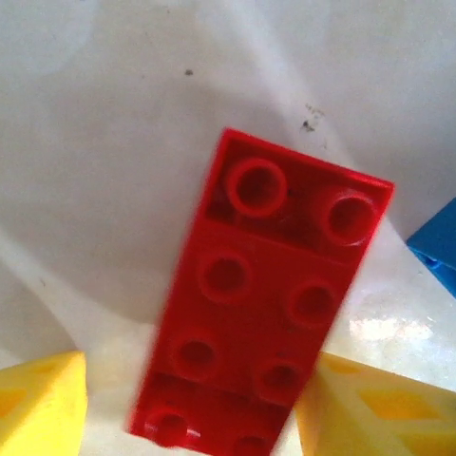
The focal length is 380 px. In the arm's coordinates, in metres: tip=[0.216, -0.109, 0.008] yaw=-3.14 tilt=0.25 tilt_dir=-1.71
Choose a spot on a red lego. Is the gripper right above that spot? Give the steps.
Red lego: at (285, 222)
Going straight down, the gripper lands at: (190, 367)
Offset right in the picture ≈ 0.015 m
Offset up in the picture ≈ 0.041 m
Picture right, in the arm's axes = (cos(yaw), sin(yaw)) = (cos(-3.14), sin(-3.14)) = (-1.000, -0.002)
Picture up, in the arm's axes = (-sin(yaw), cos(yaw)) = (0.002, -1.000)
Move = offset right * picture right + offset up * picture up = 0.015 * (-1.000, -0.002) + 0.041 * (0.002, -1.000) = (-0.015, -0.041) m
New position = tip + move = (0.216, -0.109) + (-0.015, -0.041) = (0.201, -0.150) m
Distance to move = sqrt((-0.015)^2 + (-0.041)^2) = 0.044 m
Lined up (within 0.02 m)? 0.044 >= 0.02, so no
